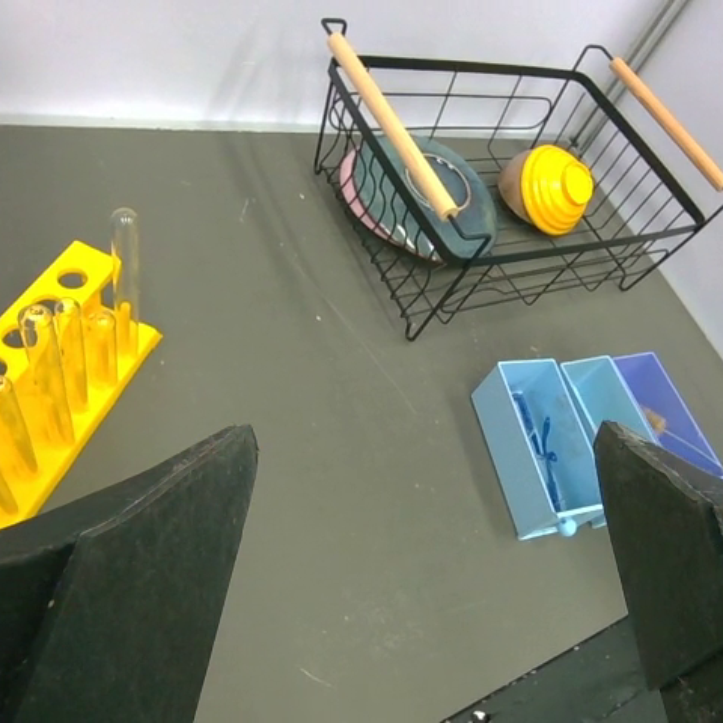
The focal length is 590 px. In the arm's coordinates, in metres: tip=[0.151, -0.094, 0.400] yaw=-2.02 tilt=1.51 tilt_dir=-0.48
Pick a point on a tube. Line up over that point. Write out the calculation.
Tube: at (38, 332)
Spot straight below the gripper: (246, 669)
Error right in the image ≈ -0.181 m
Error up in the image ≈ 0.169 m
Image right, in the arm's axes = (cos(yaw), sin(yaw)) = (cos(-2.02), sin(-2.02)) = (-0.434, -0.901)
Image up, in the arm's axes = (-sin(yaw), cos(yaw)) = (0.901, -0.434)
Move = error right × image right + error up × image up = -0.181 × (-0.434, -0.901) + 0.169 × (0.901, -0.434) = (0.231, 0.090) m
Goal = tip + move = (0.151, -0.094) + (0.231, 0.090) = (0.382, -0.004) m
Distance to move = √(0.231² + 0.090²) = 0.248 m
Lined up before the move (within 0.02 m)? 0.248 ≥ 0.02, so no
